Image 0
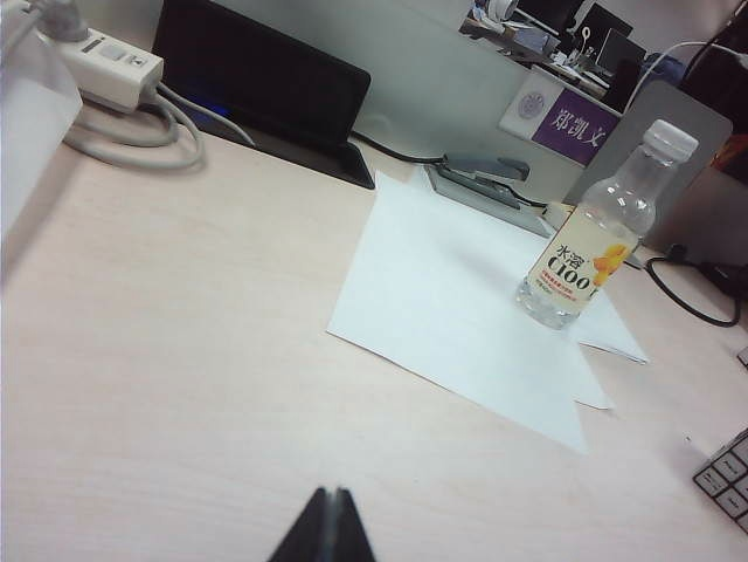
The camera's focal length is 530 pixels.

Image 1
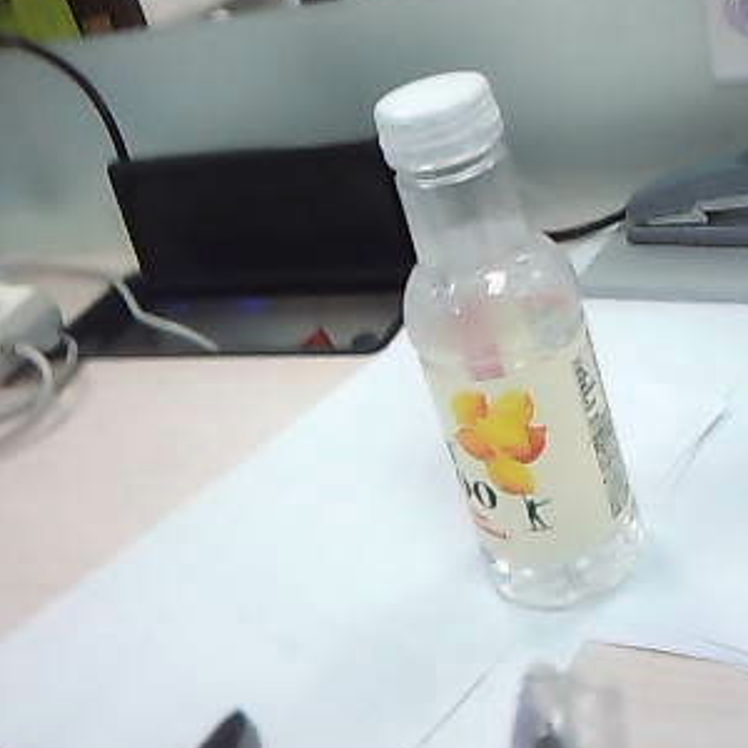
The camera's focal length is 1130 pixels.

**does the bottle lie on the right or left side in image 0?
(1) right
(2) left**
1

